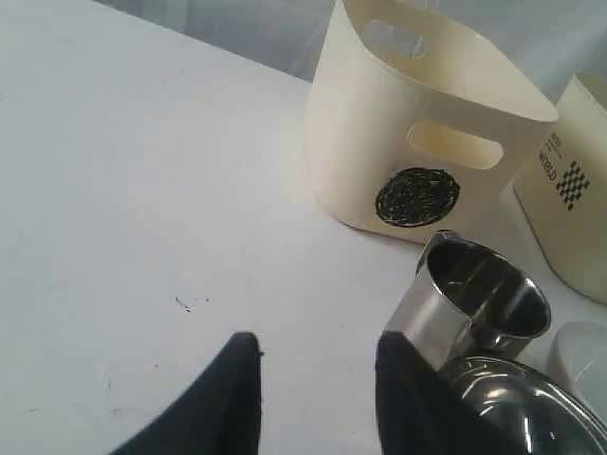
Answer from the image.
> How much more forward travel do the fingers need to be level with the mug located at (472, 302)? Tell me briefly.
8.6 inches more.
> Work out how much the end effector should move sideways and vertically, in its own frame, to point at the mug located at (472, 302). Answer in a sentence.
To center the mug located at (472, 302) on the tool axis, the gripper moves 4.3 inches to the right and 4.0 inches down.
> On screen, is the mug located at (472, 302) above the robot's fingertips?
Yes.
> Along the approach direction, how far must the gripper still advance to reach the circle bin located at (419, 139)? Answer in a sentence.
The circle bin located at (419, 139) is 12.1 inches ahead.
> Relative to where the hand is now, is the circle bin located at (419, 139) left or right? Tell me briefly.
Right, judging by the image.
